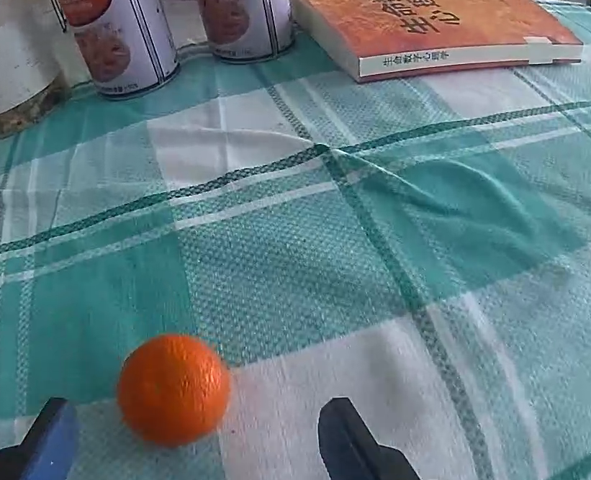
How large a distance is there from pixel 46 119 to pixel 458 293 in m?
0.287

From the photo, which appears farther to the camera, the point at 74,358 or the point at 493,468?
the point at 74,358

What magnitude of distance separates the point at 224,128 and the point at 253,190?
0.056m

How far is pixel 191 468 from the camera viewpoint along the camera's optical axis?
0.405 feet

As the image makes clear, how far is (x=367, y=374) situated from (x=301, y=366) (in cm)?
2.3

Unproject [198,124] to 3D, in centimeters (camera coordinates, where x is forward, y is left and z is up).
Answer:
(24.5, 5.3, 6.7)

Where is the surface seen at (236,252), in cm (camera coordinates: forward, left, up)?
(18.1, 2.4, -0.5)

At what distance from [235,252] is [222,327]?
35mm

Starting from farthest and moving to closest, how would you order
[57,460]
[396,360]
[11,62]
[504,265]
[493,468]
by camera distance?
[11,62] > [504,265] > [396,360] > [493,468] > [57,460]

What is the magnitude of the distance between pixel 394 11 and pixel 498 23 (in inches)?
3.18

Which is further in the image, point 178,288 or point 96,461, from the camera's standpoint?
point 178,288

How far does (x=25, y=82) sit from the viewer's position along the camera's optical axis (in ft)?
0.834

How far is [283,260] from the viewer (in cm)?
17.7

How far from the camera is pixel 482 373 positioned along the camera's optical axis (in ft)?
0.460

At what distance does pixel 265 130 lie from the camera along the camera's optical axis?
9.25 inches

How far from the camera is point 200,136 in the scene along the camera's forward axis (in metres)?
0.237

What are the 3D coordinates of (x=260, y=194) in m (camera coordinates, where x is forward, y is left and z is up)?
(0.203, 0.015, 0.021)

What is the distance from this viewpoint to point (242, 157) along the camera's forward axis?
221mm

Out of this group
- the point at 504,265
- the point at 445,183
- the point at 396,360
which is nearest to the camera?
the point at 396,360

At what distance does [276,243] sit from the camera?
183 millimetres

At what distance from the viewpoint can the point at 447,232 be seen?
18.1 cm

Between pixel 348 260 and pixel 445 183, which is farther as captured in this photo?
pixel 445 183

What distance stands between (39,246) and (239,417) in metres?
0.134
